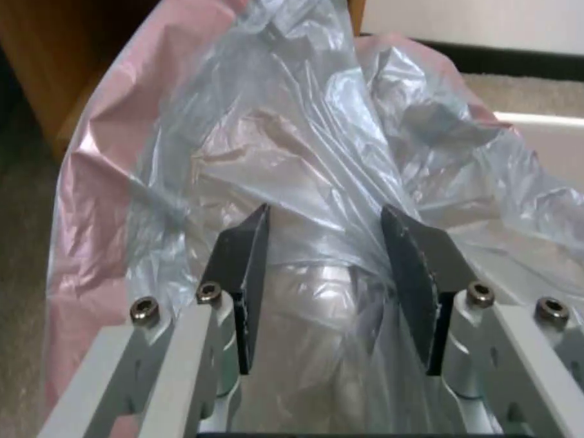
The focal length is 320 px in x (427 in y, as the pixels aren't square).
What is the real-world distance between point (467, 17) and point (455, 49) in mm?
54

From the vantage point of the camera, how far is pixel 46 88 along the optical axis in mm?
402

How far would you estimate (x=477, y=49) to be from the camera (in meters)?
0.703

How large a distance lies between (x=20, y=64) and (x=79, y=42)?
4.59 inches

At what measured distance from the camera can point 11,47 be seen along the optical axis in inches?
13.77

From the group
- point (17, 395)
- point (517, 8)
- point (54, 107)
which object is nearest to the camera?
point (17, 395)

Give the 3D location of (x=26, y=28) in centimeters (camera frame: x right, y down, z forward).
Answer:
(-30.6, -16.4, 36.6)

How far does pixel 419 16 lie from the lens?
2.174 ft

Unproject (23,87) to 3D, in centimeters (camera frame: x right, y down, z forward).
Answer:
(-31.5, -11.5, 37.3)

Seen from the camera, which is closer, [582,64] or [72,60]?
[72,60]

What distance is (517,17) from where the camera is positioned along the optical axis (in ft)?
2.183

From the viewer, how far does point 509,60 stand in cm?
72.0

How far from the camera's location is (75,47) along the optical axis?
0.454 meters

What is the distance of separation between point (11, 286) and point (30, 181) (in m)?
0.131

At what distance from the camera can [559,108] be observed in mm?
694

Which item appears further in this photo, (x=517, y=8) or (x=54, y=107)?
(x=517, y=8)

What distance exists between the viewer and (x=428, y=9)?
25.75 inches

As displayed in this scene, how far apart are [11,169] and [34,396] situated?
0.270m

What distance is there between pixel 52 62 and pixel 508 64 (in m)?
0.885

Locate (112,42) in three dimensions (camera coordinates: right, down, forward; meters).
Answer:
(-0.306, -0.226, 0.541)

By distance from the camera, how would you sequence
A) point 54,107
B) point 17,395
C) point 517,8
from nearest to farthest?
1. point 17,395
2. point 54,107
3. point 517,8

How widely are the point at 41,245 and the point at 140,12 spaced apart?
38.1 cm
